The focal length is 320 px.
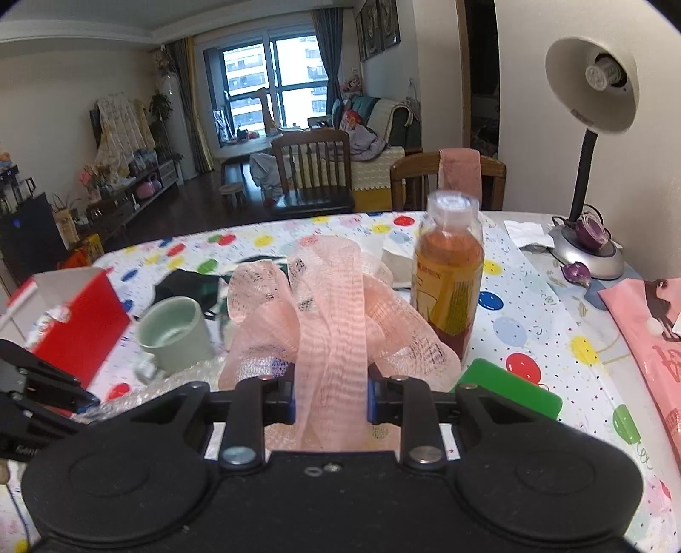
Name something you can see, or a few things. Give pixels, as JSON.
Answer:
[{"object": "floppy pink net sponge", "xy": [327, 314]}]

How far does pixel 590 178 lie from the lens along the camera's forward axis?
1.784 ft

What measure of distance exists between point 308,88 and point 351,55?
86.1 centimetres

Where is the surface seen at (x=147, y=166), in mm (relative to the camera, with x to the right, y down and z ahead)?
(-2376, -1588, 3327)

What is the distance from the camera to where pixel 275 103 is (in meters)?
4.189

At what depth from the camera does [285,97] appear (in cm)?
415.7

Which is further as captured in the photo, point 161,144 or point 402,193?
point 161,144

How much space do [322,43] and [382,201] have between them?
3386 millimetres

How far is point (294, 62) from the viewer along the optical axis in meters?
3.836

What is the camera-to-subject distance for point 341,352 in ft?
0.395

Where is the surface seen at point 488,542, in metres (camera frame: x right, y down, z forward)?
(0.023, 0.038, 0.032)

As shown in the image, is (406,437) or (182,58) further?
(182,58)

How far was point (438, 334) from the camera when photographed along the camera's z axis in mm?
283

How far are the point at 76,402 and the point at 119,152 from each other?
375.3 cm

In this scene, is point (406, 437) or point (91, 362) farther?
point (91, 362)

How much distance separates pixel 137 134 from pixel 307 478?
14.329 feet

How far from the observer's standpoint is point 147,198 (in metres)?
3.195

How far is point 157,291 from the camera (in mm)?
476
